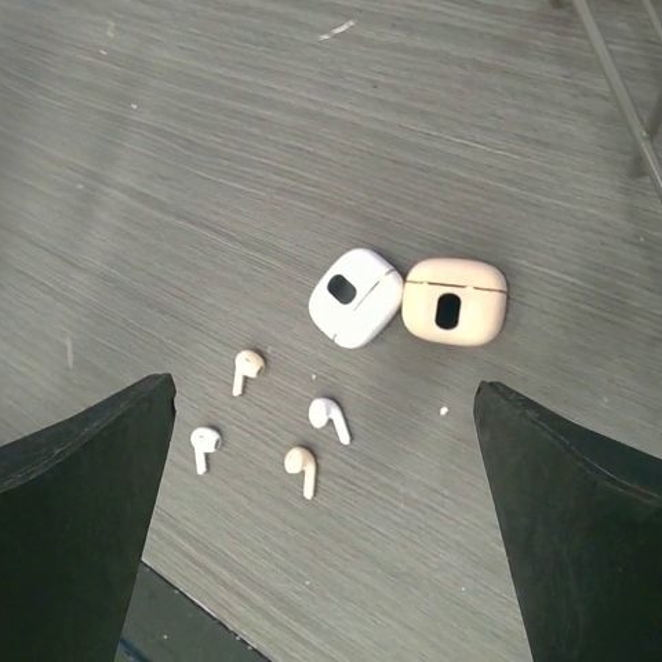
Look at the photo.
the white charging case at (x=355, y=299) width across: 52 millimetres.
depth reading for the white charging case at (x=355, y=299): 295 millimetres.
true distance the white charging case at (x=355, y=299) to the white earbud at (x=324, y=410): 67 millimetres.
depth to the white earbud at (x=324, y=410): 313 millimetres.
